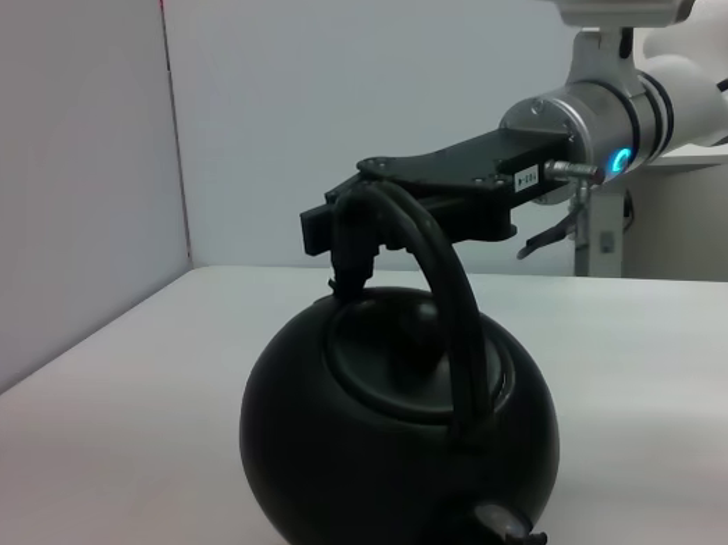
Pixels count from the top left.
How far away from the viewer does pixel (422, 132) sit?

Estimated at 81.2 centimetres.

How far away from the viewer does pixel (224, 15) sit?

Estimated at 81.9 centimetres.

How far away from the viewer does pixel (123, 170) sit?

Estimated at 76.6 centimetres.

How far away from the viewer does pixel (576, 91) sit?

Estimated at 38.6 centimetres.

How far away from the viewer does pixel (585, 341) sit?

Estimated at 65.0 centimetres.

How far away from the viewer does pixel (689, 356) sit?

Estimated at 61.0 centimetres.

